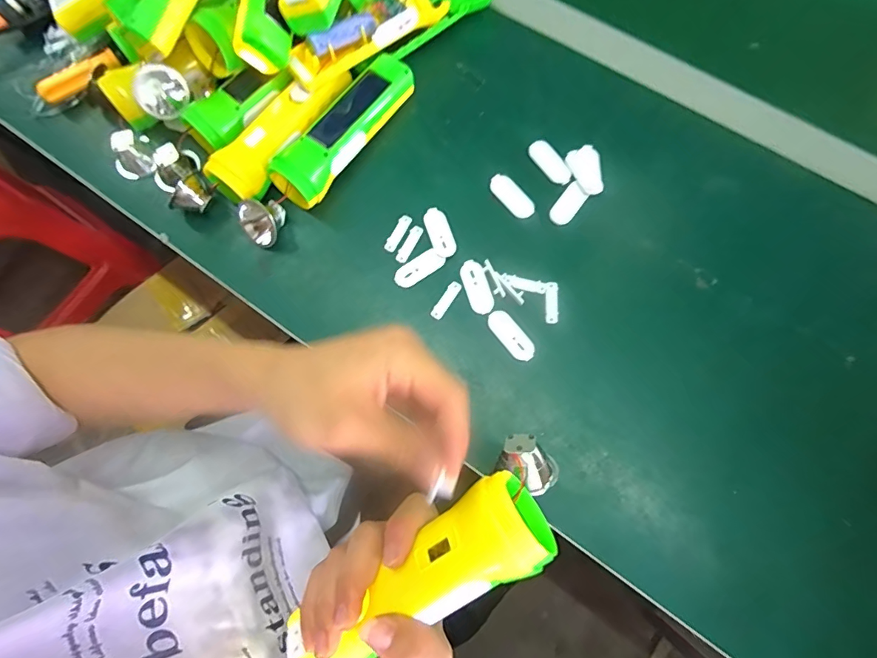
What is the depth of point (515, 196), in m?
0.414
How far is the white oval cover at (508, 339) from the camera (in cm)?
39.1
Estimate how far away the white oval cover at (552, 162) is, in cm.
42.0
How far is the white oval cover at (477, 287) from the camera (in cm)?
39.9
